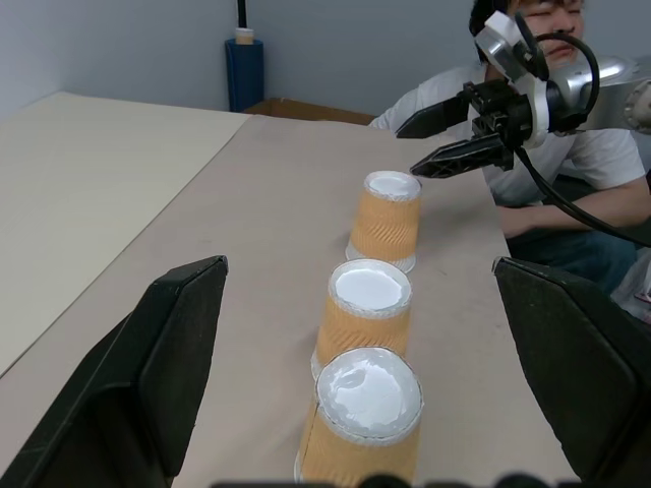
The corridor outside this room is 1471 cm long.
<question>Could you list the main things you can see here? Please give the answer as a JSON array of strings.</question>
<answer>["upside-down paper cups", "table", "robot arm with gripper", "black gripper fingers", "person in a white shirt", "blue object with a black pole", "wall"]</answer>
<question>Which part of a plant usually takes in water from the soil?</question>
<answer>The roots</answer>
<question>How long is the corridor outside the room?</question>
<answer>The corridor outside the room is 1471 cm long.</answer>
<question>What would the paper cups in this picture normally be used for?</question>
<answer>Holding drinks</answer>
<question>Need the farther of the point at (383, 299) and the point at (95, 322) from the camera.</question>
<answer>The point at (95, 322)</answer>
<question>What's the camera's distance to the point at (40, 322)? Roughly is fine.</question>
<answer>Approx. 314 mm</answer>
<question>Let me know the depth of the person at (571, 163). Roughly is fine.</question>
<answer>Approx. 851 mm</answer>
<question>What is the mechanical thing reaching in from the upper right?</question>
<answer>A robot arm with a gripper</answer>
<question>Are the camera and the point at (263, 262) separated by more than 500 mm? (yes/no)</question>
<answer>No</answer>
